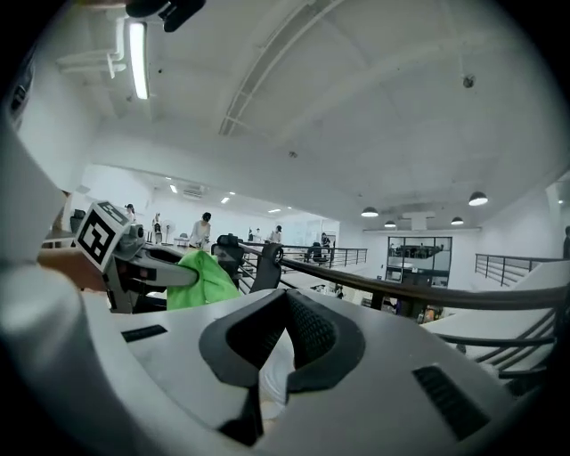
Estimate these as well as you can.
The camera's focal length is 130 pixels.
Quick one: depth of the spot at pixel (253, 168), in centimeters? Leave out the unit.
325.6
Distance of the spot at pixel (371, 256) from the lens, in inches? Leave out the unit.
268.4
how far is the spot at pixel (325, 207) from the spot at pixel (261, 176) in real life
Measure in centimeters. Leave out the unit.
262.2
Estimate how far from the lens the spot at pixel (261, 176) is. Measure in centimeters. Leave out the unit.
341.2
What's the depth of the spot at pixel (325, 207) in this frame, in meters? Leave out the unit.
4.830
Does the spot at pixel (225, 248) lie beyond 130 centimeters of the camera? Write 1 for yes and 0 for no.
1
